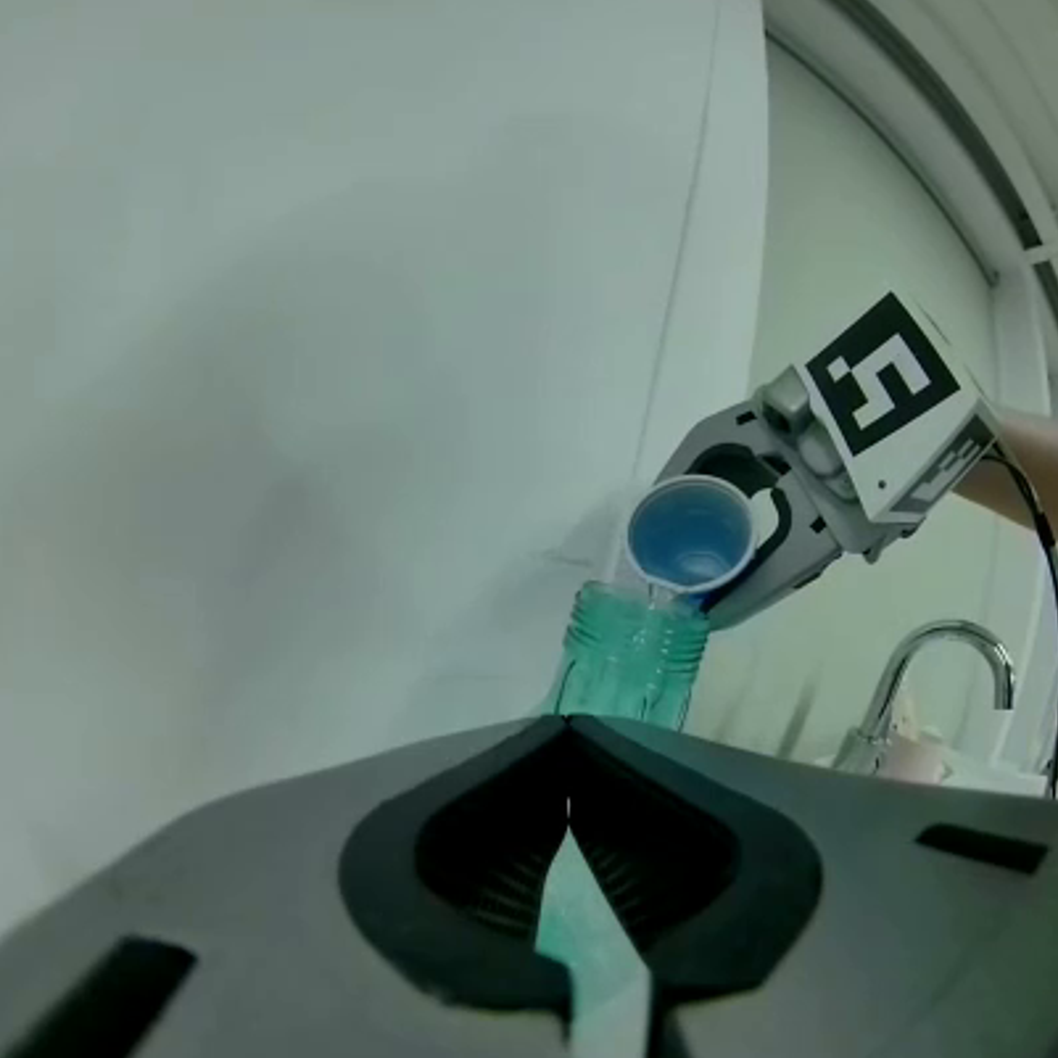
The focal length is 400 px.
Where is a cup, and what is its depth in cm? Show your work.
Pixel: (689, 544)
Edge pixels: (626, 535), (753, 535)
Span in pixels = 753 - 626 = 127 px
Real span ≈ 7.2 cm
Depth = focal length * real span / span in pixels = 400 * 7.2 / 127 = 22.7 cm
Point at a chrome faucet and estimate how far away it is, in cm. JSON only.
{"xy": [890, 687], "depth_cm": 35.3}
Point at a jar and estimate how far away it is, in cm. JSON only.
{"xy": [629, 655], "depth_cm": 15.5}
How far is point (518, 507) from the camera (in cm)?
27.1
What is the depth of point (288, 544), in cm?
22.4
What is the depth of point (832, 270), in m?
0.588
